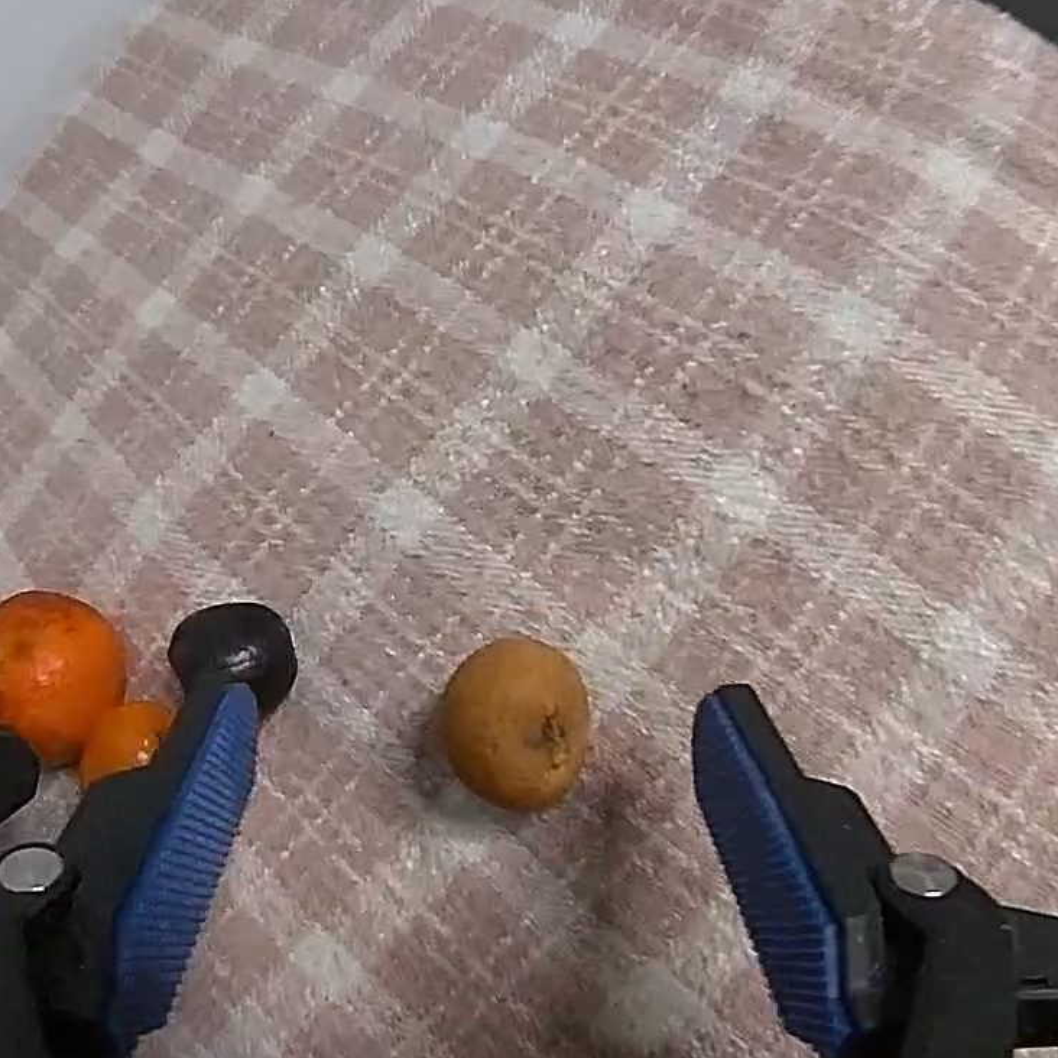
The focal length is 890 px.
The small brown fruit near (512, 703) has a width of 2.4 centimeters.
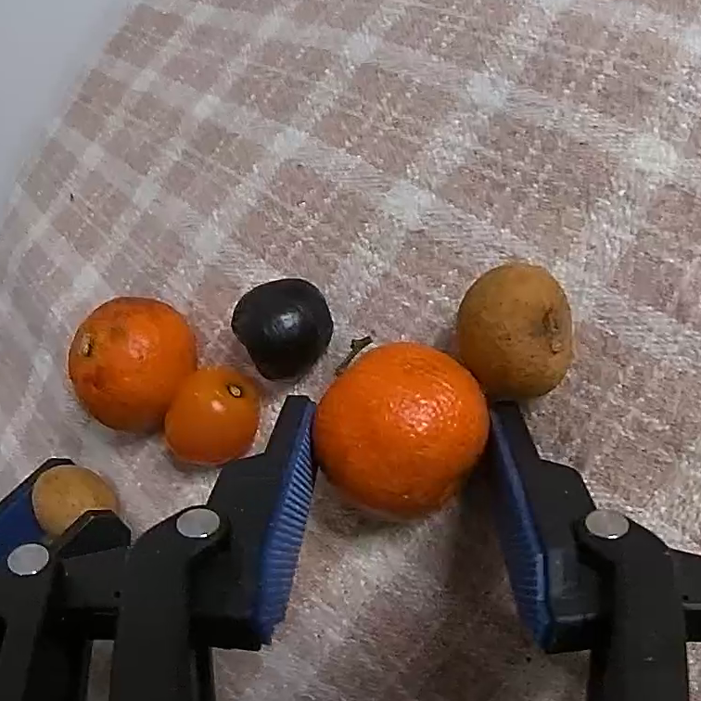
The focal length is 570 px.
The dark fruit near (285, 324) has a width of 2.3 centimeters.
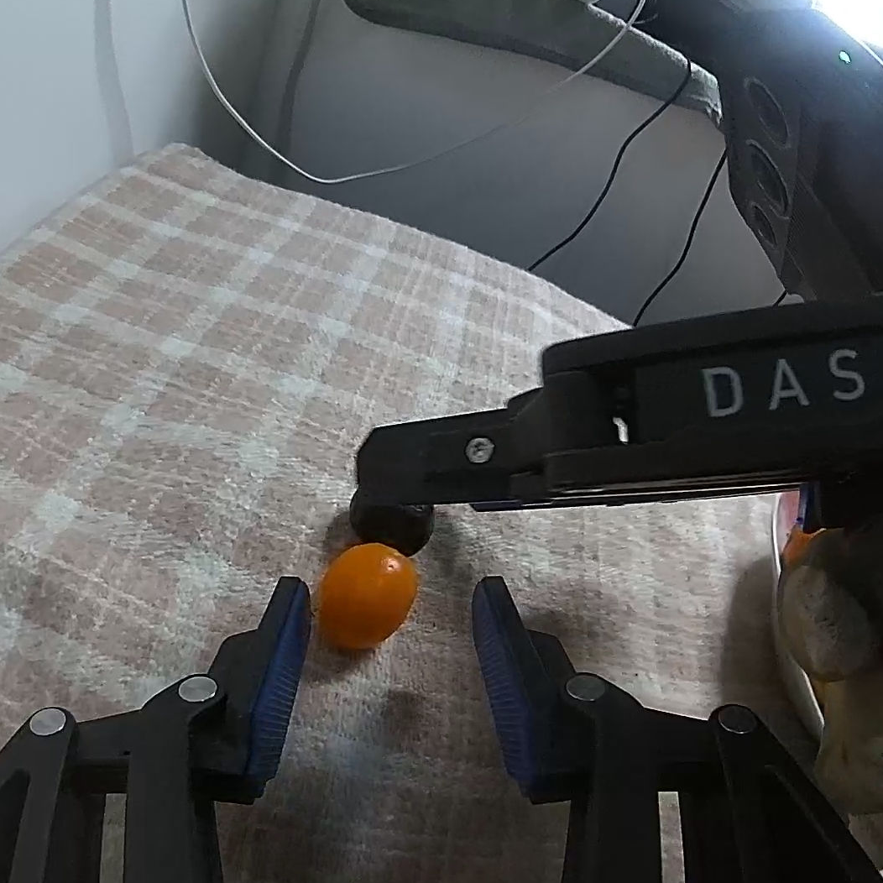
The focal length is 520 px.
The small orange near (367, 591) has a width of 2.3 centimeters.
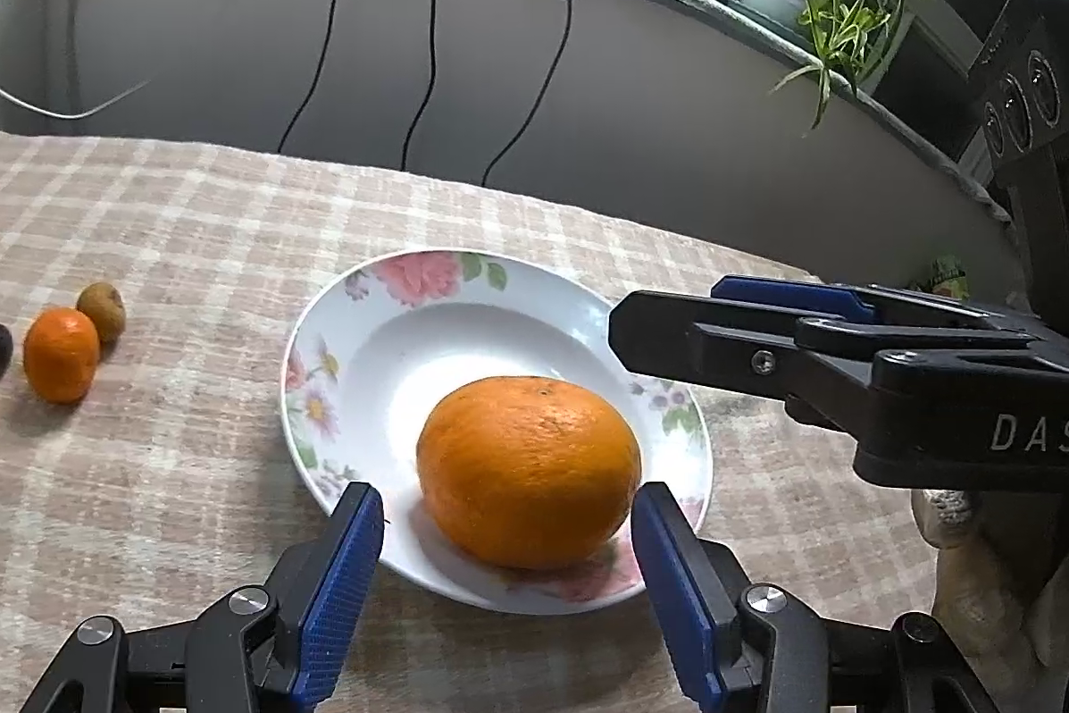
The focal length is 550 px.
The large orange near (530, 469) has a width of 7.0 centimeters.
